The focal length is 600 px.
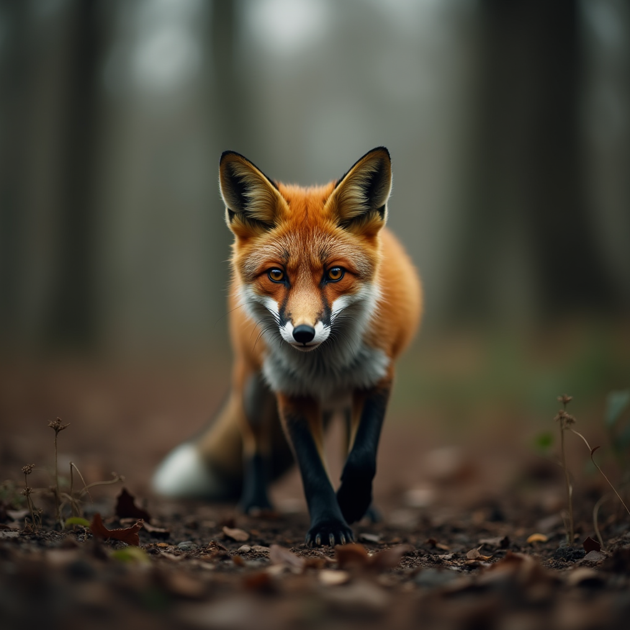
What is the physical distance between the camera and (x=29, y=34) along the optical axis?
366 inches

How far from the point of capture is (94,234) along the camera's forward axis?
9.54 m

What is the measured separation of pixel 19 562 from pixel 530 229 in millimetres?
6810

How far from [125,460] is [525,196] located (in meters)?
5.54

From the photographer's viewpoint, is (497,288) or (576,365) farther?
(497,288)

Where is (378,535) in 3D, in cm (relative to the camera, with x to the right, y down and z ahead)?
(34, 118, 317)

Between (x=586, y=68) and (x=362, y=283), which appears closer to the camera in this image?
(x=362, y=283)

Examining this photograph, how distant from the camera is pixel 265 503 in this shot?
4.14m

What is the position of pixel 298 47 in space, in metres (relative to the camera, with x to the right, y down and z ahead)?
(-0.44, -7.10, 15.82)

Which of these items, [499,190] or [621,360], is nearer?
[621,360]

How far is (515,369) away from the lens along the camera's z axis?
7.63 m

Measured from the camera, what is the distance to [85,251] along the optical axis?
373 inches

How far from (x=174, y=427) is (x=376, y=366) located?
213 inches

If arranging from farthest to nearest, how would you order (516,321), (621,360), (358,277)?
(516,321) → (621,360) → (358,277)

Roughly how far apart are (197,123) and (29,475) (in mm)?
8773

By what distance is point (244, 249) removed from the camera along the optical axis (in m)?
3.28

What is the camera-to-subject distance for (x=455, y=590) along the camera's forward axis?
5.91 ft

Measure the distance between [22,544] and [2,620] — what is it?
0.85m

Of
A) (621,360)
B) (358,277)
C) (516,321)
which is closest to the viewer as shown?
(358,277)

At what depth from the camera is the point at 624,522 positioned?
2.98m

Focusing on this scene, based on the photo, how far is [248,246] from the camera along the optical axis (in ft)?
10.7

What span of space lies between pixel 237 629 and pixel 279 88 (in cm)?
1538

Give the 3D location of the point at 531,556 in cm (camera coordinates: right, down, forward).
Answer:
(95, 106, 260)
